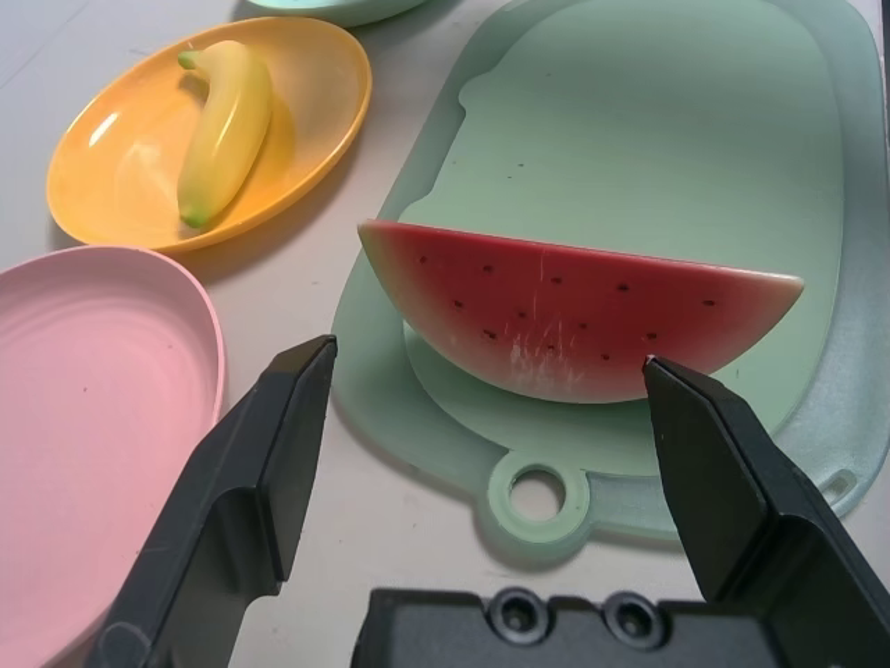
Question: Consider two statements: the banana is to the right of the watermelon, and the banana is to the left of the watermelon. Which statement fails, the second claim or the first claim?
Answer: The first claim.

Question: Taking x as the pixel column, increasing rightward, which object would argmax over x return: the banana or the watermelon?
Answer: The watermelon.

Question: Compared with panning right, does panning the camera left carry less or more chance of the yellow plate at (118, 156) blocking the middle of the view?
Answer: More.

Question: Scanning the photo bottom row first and moving up, which gets encountered earlier, the watermelon or the banana?
Answer: The watermelon.

Question: Suppose a lens blur is added that grows stronger with distance from the camera. Which of the banana or the watermelon would be more blurred?
Answer: The banana.

